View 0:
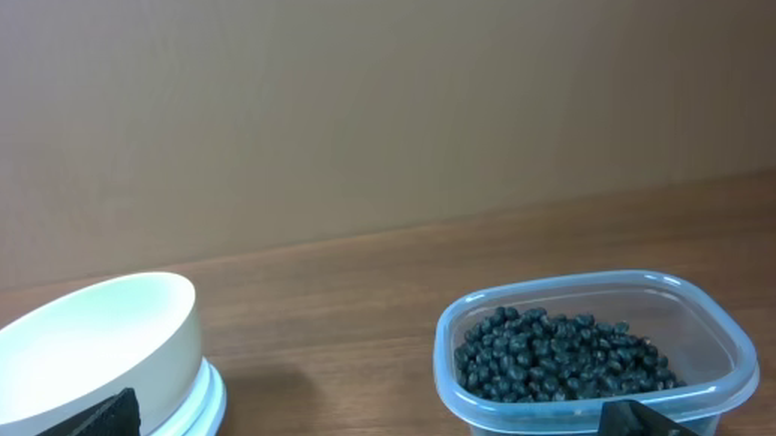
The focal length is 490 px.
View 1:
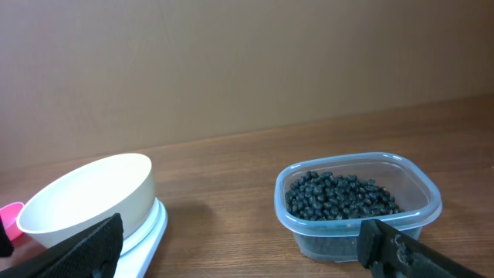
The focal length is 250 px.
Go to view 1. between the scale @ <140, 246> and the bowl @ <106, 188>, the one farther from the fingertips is the bowl.
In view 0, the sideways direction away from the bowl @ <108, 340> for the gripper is right.
